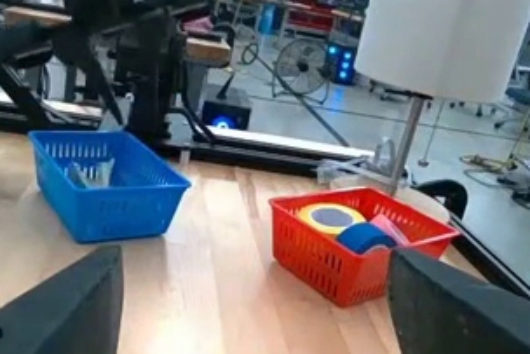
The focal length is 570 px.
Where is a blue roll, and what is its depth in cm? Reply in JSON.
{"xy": [363, 238], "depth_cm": 46.2}
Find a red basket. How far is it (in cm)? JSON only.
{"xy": [344, 274], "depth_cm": 45.5}
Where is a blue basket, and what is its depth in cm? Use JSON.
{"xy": [128, 210], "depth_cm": 50.2}
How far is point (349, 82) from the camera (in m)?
4.79
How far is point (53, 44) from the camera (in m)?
0.47
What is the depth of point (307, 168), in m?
0.77
